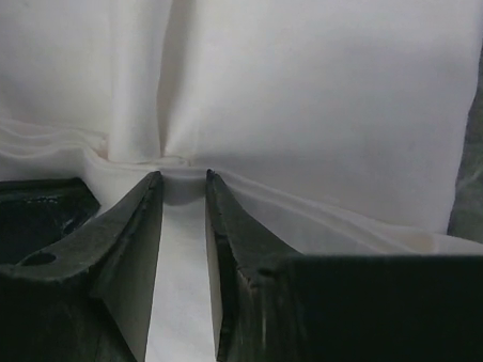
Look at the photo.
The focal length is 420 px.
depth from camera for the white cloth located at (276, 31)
~11.6 cm

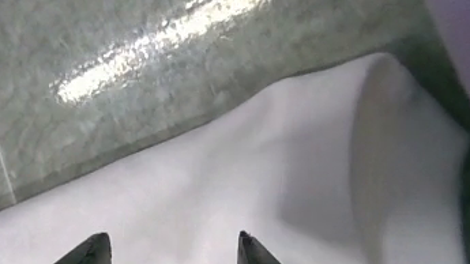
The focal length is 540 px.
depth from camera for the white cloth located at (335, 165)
~15.7 cm

